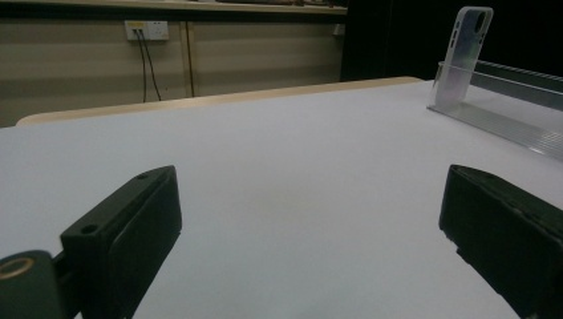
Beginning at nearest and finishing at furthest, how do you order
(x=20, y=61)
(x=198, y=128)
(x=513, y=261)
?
(x=513, y=261) → (x=198, y=128) → (x=20, y=61)

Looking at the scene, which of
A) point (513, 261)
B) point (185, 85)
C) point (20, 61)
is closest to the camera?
point (513, 261)

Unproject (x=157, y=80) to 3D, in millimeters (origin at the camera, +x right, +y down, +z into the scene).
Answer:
(-599, -382, 1381)

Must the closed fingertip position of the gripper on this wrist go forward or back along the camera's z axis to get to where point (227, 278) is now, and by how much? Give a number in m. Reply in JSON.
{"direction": "forward", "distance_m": 0.066}

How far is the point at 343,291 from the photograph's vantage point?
0.177 meters

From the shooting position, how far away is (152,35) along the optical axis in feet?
4.146

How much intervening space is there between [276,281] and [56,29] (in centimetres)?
137.1

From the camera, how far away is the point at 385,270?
0.632ft

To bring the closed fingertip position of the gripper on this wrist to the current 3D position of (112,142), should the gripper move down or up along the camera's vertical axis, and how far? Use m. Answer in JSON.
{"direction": "up", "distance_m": 0.026}

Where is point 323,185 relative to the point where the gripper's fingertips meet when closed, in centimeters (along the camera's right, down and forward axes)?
(2.9, 1.6, 15.5)

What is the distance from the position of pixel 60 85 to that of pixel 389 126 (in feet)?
4.407

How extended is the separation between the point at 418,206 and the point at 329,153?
0.108 meters

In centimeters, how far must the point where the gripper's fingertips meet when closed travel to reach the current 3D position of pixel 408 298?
12.0

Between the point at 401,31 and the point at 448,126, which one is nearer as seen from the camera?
the point at 448,126

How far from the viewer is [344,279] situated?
18.4cm

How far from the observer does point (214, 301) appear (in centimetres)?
16.7

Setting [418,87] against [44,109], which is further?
[44,109]

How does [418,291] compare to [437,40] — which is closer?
[418,291]

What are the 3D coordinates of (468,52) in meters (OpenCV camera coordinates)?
(0.279, -0.161, 0.429)

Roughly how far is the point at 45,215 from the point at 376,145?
1.060 ft

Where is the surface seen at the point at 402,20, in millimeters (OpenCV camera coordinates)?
(516, -593, 1220)

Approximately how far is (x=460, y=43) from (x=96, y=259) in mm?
500

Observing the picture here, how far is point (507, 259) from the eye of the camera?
71 mm

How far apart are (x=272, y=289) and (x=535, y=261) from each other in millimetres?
140

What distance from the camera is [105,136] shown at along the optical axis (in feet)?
1.042

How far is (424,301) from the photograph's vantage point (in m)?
0.175

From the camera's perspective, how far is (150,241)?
0.073 m
